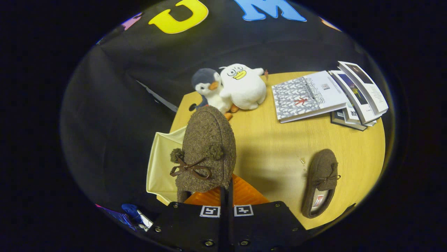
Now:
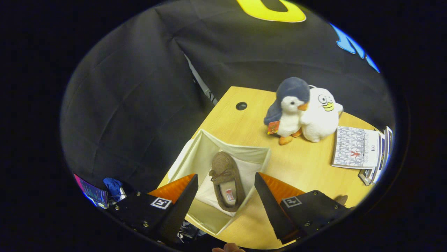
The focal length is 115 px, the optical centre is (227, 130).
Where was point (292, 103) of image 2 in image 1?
[202, 87]
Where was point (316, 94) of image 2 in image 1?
[226, 71]
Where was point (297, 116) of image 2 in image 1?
[217, 95]
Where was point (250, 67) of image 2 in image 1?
[188, 75]
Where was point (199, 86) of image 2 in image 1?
[165, 105]
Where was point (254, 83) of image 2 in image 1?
hidden
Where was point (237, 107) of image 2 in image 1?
[190, 109]
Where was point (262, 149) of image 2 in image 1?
[188, 126]
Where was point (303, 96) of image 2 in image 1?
[208, 79]
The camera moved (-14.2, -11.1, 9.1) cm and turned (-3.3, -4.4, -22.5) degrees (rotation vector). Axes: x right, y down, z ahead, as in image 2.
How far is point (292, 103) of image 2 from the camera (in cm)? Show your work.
Same point in image 1: (202, 87)
Lens distortion: too large to triangulate
Estimated depth ≈ 23.5 cm
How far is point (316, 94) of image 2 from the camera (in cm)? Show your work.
Same point in image 1: (226, 71)
Lens distortion: too large to triangulate
Estimated depth ≈ 24.0 cm
